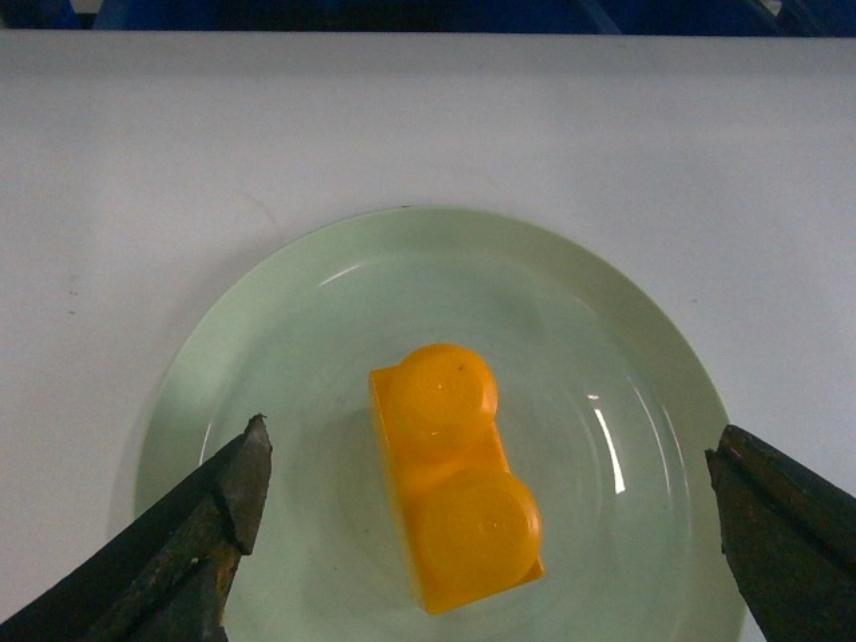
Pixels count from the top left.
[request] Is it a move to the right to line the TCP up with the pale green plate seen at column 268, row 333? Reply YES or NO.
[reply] NO
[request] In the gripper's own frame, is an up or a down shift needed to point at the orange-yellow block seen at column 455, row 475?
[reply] down
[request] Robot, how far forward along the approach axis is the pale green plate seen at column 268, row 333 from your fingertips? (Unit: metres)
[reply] 0.083 m
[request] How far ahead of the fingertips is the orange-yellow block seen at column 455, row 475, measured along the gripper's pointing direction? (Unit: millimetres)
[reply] 18 mm
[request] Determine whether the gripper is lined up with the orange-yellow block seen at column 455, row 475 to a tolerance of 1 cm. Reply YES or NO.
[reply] NO
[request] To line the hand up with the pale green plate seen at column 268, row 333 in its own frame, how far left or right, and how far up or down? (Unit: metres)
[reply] 0.066 m left and 0.023 m down
